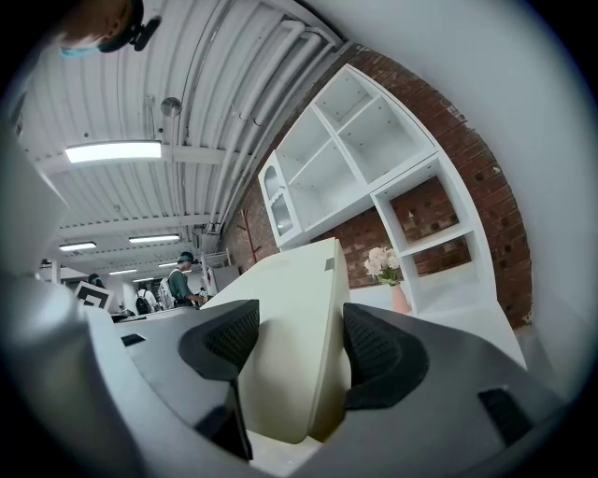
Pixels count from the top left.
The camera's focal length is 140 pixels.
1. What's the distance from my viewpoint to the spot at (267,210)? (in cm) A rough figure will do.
It's 107 centimeters away.
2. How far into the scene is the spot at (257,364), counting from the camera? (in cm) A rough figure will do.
Close to 7 centimeters.
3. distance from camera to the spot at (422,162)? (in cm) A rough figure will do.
35 centimeters or so.
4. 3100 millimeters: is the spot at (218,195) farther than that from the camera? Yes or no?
no
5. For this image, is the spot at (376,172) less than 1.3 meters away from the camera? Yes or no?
yes
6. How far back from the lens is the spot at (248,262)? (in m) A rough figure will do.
2.43 meters.
